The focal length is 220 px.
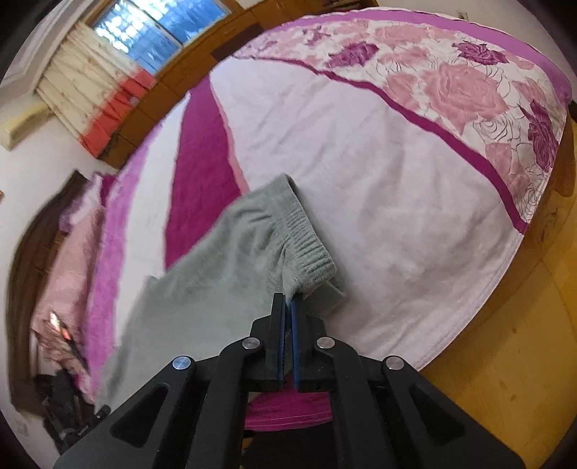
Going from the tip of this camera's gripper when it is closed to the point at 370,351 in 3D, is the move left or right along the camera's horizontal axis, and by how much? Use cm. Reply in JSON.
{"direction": "right", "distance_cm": 5.5}

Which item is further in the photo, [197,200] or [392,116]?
[197,200]

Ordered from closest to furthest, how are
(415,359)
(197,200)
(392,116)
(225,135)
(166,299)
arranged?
1. (415,359)
2. (392,116)
3. (166,299)
4. (197,200)
5. (225,135)

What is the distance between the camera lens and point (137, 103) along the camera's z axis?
1585 millimetres

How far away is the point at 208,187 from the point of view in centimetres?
32.4

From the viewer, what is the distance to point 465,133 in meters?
0.135

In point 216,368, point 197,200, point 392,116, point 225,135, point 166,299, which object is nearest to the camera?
point 216,368

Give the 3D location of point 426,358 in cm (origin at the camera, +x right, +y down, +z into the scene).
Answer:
(9.0, 7.6, 10.9)

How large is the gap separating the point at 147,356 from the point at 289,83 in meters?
0.501

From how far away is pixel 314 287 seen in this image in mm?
142

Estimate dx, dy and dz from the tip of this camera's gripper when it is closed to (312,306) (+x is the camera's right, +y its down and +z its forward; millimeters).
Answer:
(17, 11, 28)

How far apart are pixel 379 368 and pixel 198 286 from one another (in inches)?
8.08

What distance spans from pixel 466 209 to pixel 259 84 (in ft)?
1.563

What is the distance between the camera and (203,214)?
11.77 inches

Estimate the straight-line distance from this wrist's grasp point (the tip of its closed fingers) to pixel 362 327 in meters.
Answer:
0.058

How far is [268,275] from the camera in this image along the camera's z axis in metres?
0.176

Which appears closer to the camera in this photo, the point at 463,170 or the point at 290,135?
the point at 463,170

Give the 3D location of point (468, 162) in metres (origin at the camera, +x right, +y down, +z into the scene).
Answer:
(0.150, -0.066, 0.130)

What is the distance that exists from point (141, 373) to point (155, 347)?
0.078 meters

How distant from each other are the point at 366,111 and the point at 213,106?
521 millimetres

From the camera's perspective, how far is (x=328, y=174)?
0.198 metres

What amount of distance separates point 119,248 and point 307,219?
0.687 meters

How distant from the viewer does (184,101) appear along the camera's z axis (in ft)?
3.398

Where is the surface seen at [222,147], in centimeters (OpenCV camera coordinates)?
(-11.6, -16.7, 35.6)

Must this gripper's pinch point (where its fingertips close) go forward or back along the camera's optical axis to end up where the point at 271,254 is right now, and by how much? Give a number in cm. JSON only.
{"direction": "forward", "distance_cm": 4.9}

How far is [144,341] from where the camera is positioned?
25.8cm
